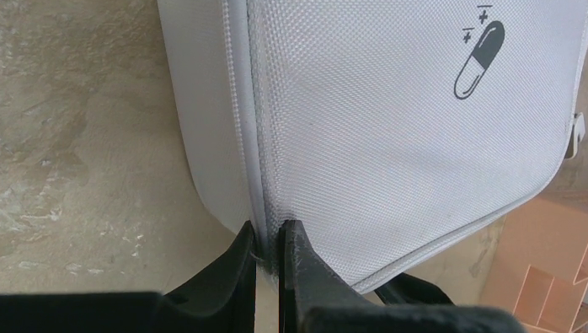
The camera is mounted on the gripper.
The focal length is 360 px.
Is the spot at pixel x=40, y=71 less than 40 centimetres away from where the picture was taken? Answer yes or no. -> Yes
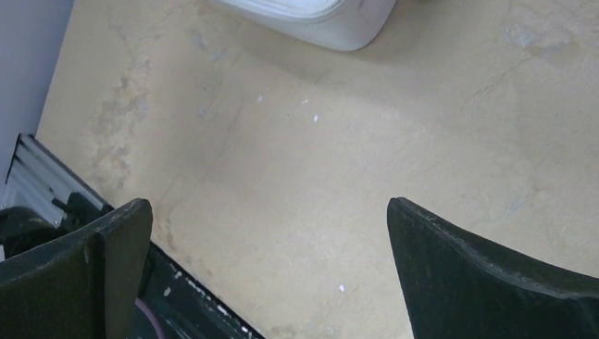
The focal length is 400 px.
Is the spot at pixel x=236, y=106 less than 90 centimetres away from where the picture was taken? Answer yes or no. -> Yes
